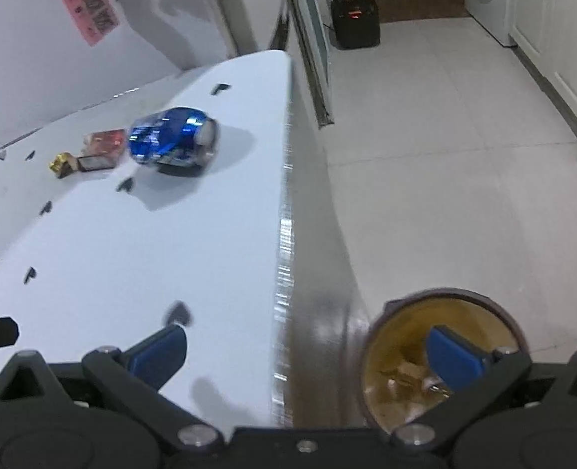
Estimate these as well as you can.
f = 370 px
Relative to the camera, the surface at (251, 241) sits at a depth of 33 cm.
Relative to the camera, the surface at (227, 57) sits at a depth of 55 cm.
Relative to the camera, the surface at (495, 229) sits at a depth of 107 cm.
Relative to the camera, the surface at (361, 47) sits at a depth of 188 cm.
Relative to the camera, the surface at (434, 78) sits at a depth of 157 cm.
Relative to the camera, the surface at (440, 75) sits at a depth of 157 cm.
